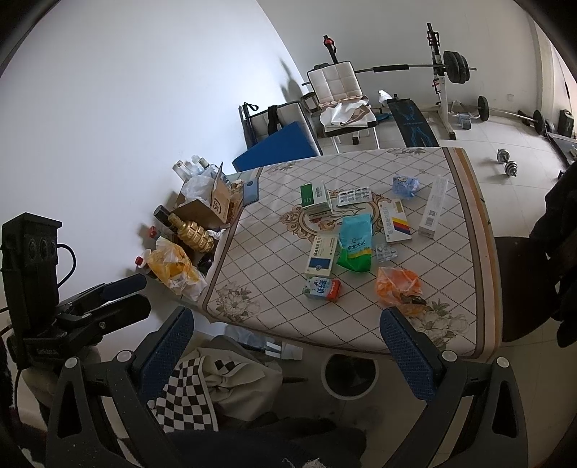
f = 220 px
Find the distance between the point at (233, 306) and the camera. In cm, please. About 63.8cm
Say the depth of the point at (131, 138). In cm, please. About 67.1cm
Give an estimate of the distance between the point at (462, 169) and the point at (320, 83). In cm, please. About 157.0cm
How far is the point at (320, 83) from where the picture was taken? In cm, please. About 154.7cm
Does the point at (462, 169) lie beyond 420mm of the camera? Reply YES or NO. YES
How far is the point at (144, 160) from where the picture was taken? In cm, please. About 74.6cm
